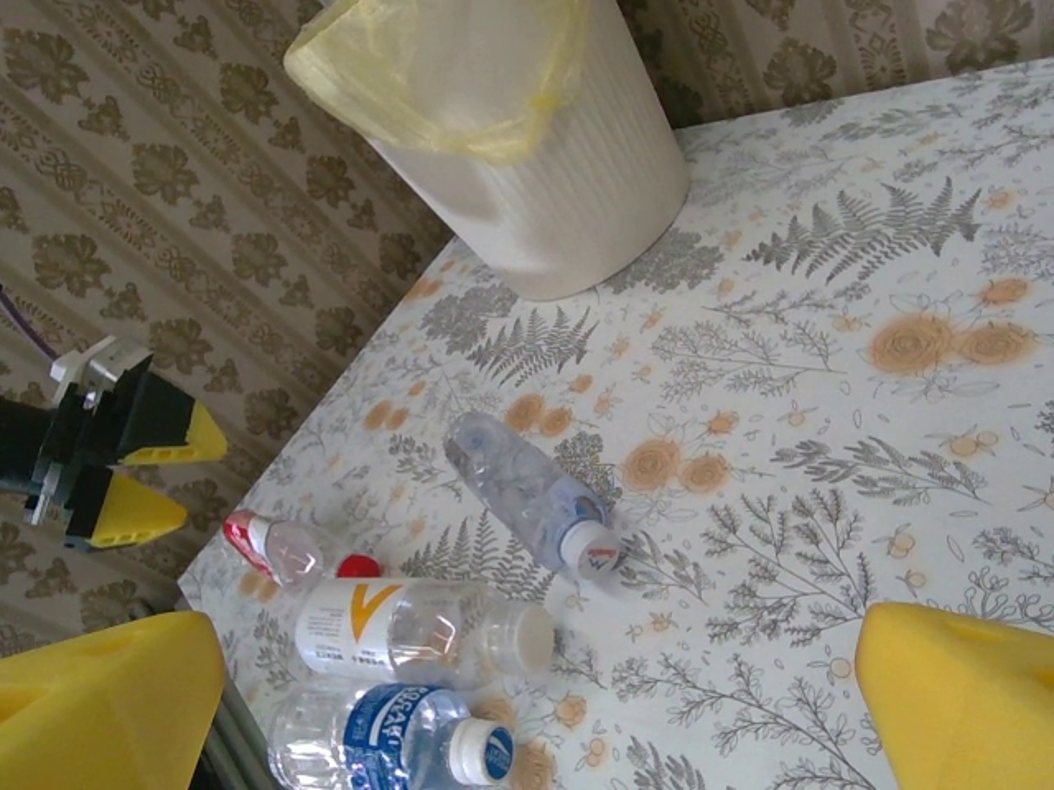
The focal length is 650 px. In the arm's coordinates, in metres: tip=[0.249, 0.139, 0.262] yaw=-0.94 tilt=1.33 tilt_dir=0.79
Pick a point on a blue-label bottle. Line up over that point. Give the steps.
Blue-label bottle: pixel (387, 738)
Spot straight below the gripper: below the image
Gap right in the image ≈ -0.214 m
Gap up in the image ≈ 0.085 m
Image right, in the arm's axes = (cos(yaw), sin(yaw)) = (cos(-0.94), sin(-0.94)) = (0.590, -0.808)
Image up, in the arm's axes = (-sin(yaw), cos(yaw)) = (0.808, 0.590)
Move = gap right × image right + gap up × image up = -0.214 × (0.590, -0.808) + 0.085 × (0.808, 0.590) = (-0.058, 0.223) m
New position = tip + move = (0.249, 0.139) + (-0.058, 0.223) = (0.191, 0.362) m
Distance to move = √((-0.058)² + 0.223²) = 0.230 m
Lined up before the move (within 0.02 m)? 0.230 ≥ 0.02, so no
